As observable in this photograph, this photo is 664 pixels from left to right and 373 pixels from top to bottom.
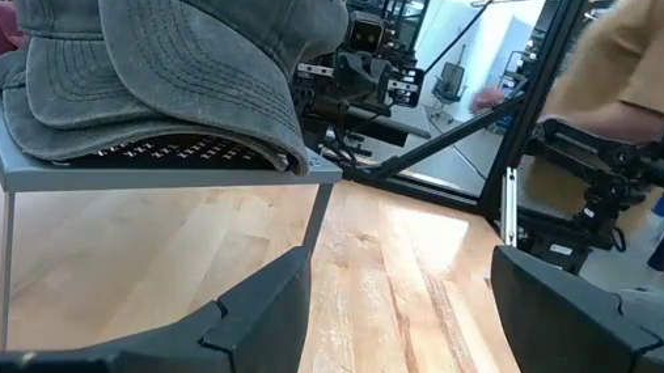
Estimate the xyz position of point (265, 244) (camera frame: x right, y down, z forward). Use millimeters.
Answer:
(-76, 66, 494)

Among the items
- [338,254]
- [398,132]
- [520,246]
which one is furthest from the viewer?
[398,132]

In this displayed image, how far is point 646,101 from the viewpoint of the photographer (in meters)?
0.739

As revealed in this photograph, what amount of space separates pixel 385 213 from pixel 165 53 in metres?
0.501

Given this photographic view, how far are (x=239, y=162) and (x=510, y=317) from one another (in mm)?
221

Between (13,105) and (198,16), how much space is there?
0.123m

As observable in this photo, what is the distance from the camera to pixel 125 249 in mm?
417

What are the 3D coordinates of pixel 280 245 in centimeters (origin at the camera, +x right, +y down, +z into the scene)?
(-5.9, 6.9, 50.3)

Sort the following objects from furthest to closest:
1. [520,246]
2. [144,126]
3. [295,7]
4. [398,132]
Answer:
1. [398,132]
2. [520,246]
3. [295,7]
4. [144,126]

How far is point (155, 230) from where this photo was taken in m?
0.460

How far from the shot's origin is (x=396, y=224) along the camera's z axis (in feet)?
2.145

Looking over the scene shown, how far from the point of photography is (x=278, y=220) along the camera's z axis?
0.560 meters

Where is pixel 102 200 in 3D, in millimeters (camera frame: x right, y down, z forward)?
(-255, 16, 489)

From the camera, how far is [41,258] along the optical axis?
373mm

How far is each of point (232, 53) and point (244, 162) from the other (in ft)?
0.248

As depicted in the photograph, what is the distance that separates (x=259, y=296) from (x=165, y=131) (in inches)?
6.35

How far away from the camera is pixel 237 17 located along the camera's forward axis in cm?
25.3

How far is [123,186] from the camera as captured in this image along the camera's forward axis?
0.243 m

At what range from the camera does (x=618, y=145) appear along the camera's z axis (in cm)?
75.2

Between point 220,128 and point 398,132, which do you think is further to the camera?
point 398,132

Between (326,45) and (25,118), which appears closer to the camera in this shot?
(25,118)

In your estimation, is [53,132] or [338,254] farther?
[338,254]

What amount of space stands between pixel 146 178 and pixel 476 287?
429 mm
